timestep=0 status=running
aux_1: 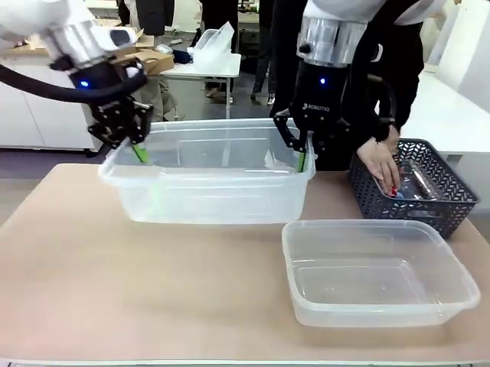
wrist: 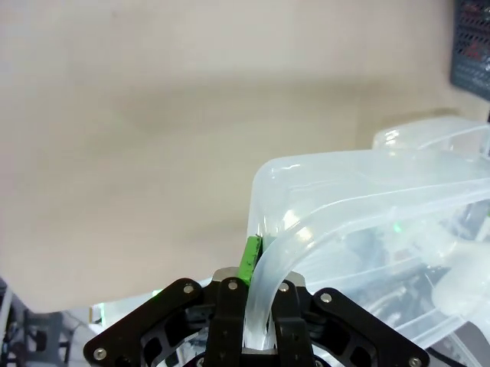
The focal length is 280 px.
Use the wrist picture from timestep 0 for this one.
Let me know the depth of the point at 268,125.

363 mm

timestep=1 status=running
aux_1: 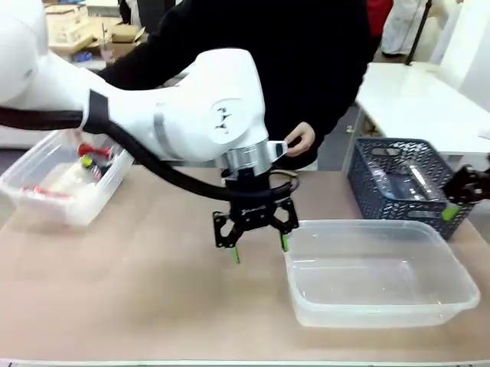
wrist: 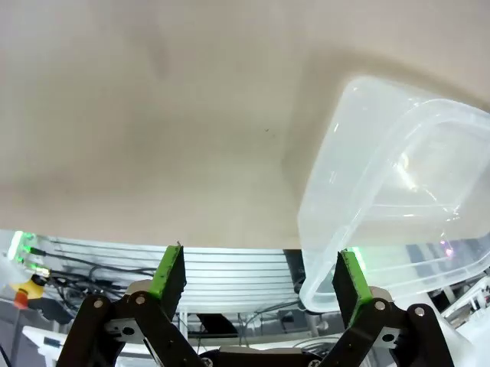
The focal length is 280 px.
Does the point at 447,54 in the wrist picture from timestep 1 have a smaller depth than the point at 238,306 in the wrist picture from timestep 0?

no

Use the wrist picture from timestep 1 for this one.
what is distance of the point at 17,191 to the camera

219 mm

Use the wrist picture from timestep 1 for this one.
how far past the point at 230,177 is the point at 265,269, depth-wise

359 mm

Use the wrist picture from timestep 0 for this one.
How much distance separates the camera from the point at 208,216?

405 mm

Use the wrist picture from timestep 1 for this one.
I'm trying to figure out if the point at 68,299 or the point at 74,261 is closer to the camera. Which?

the point at 74,261

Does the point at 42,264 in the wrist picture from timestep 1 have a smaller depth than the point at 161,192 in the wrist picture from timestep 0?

no

